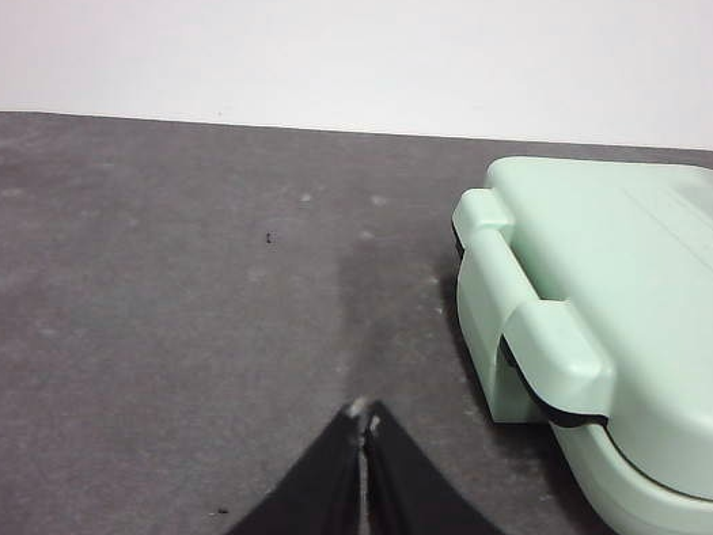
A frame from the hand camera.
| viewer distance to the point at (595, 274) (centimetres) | 27.0 |
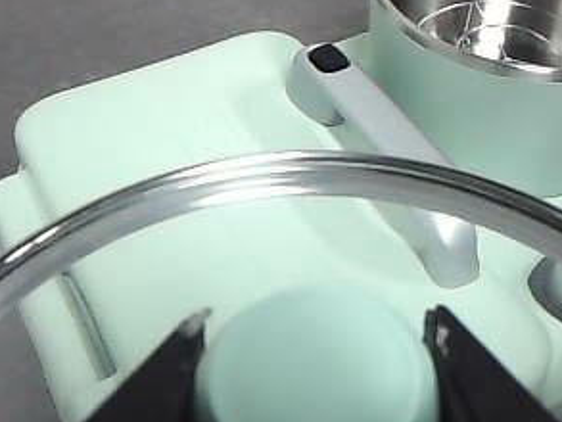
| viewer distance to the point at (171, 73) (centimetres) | 47.0 |
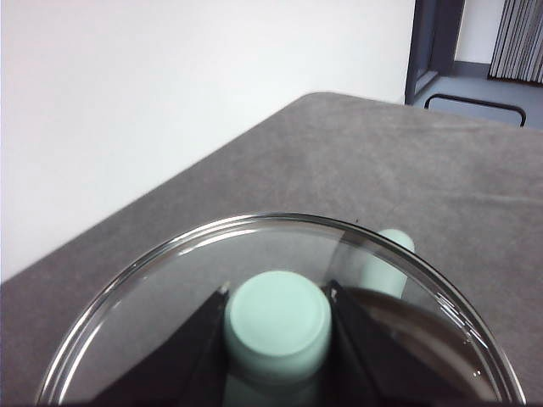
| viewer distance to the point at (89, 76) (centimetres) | 45.0 |
